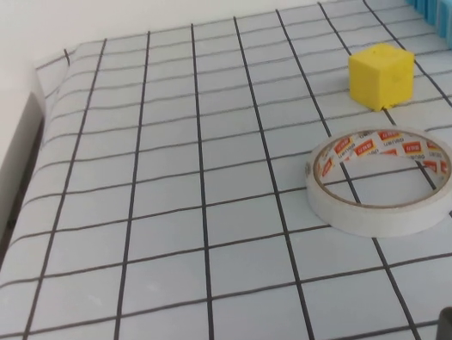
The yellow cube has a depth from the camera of 39.0 centimetres.
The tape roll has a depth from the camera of 29.8 centimetres.
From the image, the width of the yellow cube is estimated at 4.9 centimetres.
